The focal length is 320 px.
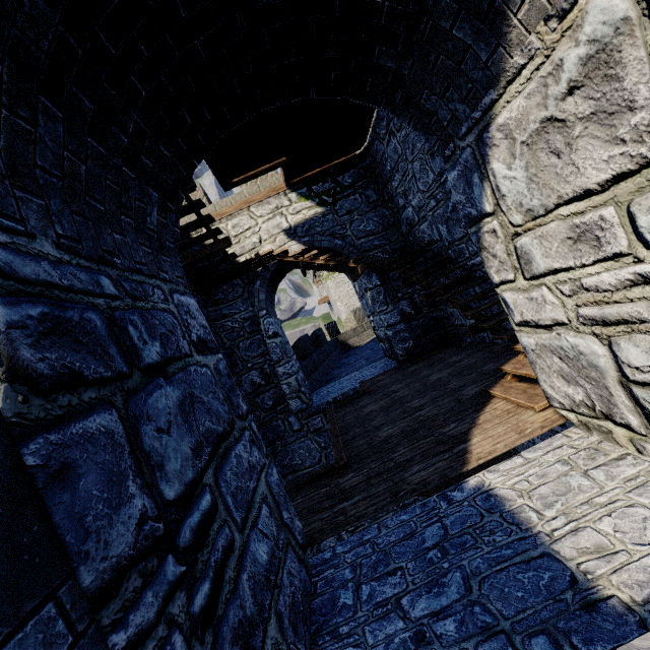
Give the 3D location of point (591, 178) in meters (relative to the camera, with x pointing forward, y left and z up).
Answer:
(1.92, -1.58, 0.87)

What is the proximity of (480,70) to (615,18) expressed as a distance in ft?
2.98

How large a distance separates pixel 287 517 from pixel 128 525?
2.01 meters

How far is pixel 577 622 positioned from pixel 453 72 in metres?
3.56

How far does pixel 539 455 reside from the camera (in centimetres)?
302

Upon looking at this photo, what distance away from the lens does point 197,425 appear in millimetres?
2037

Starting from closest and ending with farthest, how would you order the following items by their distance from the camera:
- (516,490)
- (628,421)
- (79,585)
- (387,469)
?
(79,585), (628,421), (516,490), (387,469)

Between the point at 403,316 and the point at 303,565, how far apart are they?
23.9 ft

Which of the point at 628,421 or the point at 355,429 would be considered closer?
the point at 628,421

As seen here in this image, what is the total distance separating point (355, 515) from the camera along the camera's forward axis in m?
3.37

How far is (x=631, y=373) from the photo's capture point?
2256 millimetres

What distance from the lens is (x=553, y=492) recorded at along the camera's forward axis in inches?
100

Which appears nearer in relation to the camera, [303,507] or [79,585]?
[79,585]

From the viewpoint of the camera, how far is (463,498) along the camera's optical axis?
2928 mm

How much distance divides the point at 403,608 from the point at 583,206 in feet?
9.39

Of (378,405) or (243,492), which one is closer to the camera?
(243,492)

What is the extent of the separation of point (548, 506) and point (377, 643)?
154 cm

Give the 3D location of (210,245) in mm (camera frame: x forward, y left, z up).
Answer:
(7023, 2469, 1723)

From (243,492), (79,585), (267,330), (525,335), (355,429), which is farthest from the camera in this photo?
(267,330)

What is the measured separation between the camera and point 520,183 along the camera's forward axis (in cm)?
244

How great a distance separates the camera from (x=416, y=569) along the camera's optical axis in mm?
2420

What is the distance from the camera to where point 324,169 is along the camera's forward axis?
30.0ft

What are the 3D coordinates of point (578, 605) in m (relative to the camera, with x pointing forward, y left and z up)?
(1.74, -1.35, -1.50)
